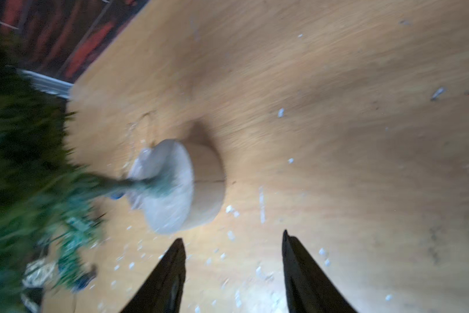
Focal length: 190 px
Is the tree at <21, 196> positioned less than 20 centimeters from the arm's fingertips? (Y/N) Y.
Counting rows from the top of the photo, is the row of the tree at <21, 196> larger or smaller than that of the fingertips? Smaller.
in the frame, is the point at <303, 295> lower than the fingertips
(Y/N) Y.
